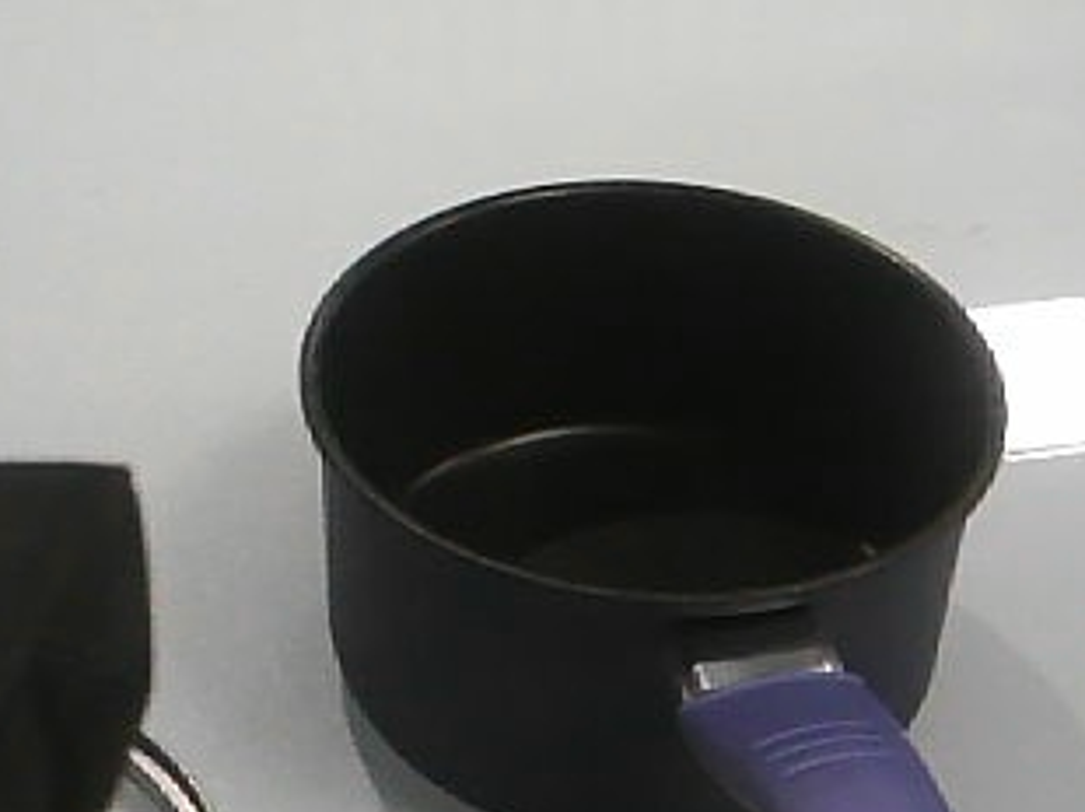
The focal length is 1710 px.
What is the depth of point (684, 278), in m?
0.488
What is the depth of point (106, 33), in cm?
74.4
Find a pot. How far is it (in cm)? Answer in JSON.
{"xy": [663, 435], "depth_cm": 51.2}
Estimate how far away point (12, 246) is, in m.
0.599
